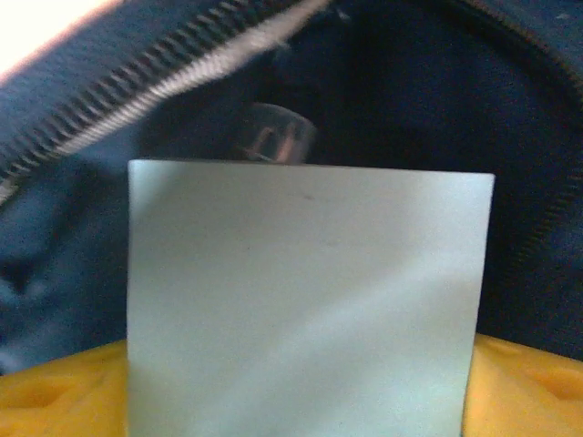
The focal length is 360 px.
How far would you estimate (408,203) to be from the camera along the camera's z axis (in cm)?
7.5

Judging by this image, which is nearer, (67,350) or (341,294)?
(341,294)

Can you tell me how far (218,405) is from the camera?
0.078m

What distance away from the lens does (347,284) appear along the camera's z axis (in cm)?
7.6

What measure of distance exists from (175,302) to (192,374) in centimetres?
1.6

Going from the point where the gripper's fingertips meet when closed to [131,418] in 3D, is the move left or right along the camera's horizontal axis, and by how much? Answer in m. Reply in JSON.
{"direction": "left", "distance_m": 0.038}

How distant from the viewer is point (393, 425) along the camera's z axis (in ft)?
0.261

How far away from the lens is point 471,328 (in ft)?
0.256

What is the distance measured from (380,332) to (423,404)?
0.020 m

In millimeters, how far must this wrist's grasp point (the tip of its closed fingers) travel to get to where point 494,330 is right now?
94

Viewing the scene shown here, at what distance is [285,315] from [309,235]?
18mm

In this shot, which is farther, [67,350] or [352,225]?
[67,350]

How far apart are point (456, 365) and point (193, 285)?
60 millimetres

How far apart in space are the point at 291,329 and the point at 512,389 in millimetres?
43

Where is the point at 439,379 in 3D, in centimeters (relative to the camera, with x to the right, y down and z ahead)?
(3.3, 3.5, 7.9)

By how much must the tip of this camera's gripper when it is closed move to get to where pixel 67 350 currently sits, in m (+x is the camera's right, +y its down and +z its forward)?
(-0.100, 0.022, 0.064)

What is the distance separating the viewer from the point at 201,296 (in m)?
0.076

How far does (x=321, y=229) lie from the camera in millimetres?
75

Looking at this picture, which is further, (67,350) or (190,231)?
(67,350)

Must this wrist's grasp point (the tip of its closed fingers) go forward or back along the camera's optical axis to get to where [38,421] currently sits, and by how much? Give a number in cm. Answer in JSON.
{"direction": "back", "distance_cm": 3.6}

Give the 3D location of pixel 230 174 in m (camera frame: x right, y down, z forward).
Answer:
(-0.012, -0.010, 0.073)

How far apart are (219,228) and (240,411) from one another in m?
0.041

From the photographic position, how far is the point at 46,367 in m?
0.074

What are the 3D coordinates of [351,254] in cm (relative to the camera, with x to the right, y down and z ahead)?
(1.3, 0.7, 7.5)

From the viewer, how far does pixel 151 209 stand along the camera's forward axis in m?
0.074
